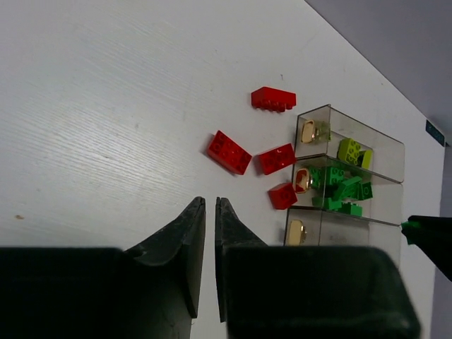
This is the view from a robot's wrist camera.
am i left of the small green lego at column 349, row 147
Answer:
Yes.
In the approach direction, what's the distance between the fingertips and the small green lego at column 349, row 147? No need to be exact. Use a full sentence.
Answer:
The remaining forward travel before the fingers are even with the small green lego at column 349, row 147 is 27 centimeters.
